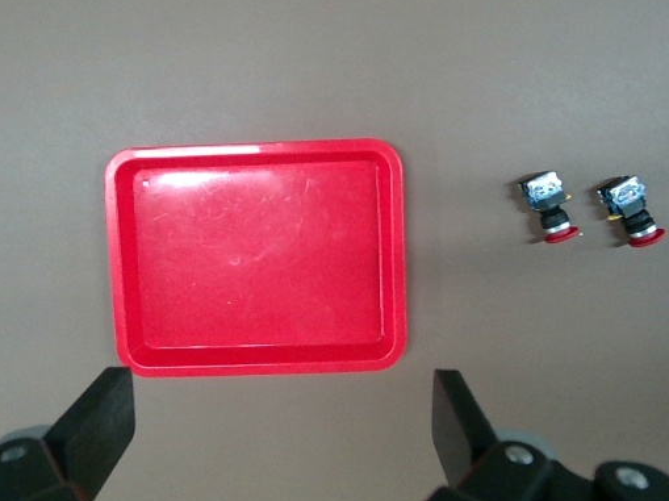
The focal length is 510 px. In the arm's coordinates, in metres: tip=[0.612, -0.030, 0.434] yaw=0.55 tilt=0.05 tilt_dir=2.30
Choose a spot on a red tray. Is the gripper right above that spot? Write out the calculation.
Red tray: at (256, 151)
Going straight down, the gripper lands at: (311, 247)
Gap right in the image ≈ -0.058 m
Gap up in the image ≈ 0.112 m
Image right, in the arm's axes = (cos(yaw), sin(yaw)) = (cos(0.55), sin(0.55)) = (0.853, 0.523)
Image up, in the arm's axes = (-sin(yaw), cos(yaw)) = (-0.523, 0.853)
Move = gap right · image right + gap up · image up = -0.058 · (0.853, 0.523) + 0.112 · (-0.523, 0.853) = (-0.108, 0.065) m
New position = tip + move = (0.612, -0.030) + (-0.108, 0.065) = (0.504, 0.035) m
Length of the move = √((-0.108)² + 0.065²) = 0.126 m
Lined up (within 0.02 m)? 0.126 ≥ 0.02, so no
